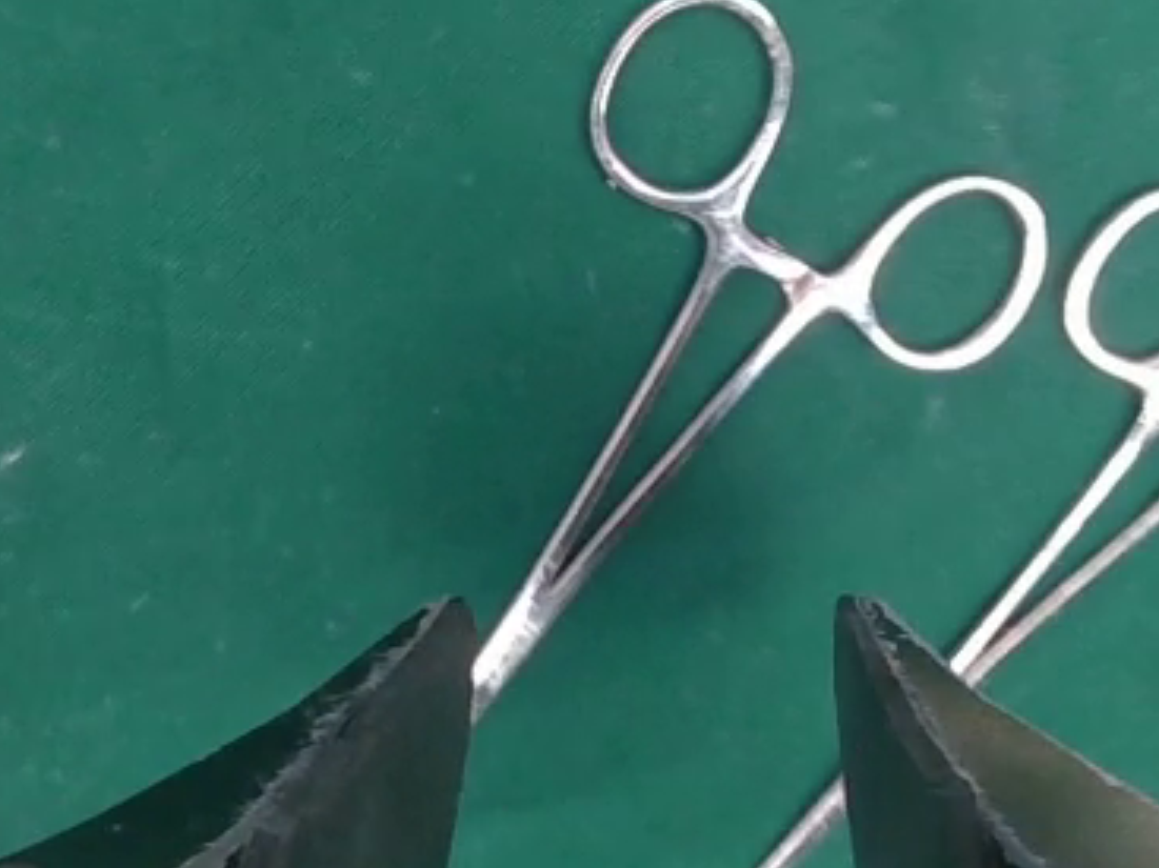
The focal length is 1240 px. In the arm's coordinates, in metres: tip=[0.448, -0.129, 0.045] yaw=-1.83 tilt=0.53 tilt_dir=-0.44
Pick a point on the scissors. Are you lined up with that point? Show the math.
Scissors: pixel (1157, 370)
Where the gripper would land: (643, 521)
Gap right in the image ≈ 0.075 m
Gap up in the image ≈ 0.019 m
Image right, in the arm's axes = (cos(yaw), sin(yaw)) = (cos(-1.83), sin(-1.83)) = (-0.256, -0.967)
Image up, in the arm's axes = (-sin(yaw), cos(yaw)) = (0.967, -0.256)
Move = gap right × image right + gap up × image up = 0.075 × (-0.256, -0.967) + 0.019 × (0.967, -0.256) = (-0.001, -0.077) m
Target = tip + move = (0.448, -0.129) + (-0.001, -0.077) = (0.447, -0.206) m
Length of the move = √((-0.001)² + (-0.077)²) = 0.077 m
Lined up (within 0.02 m)? 0.077 ≥ 0.02, so no
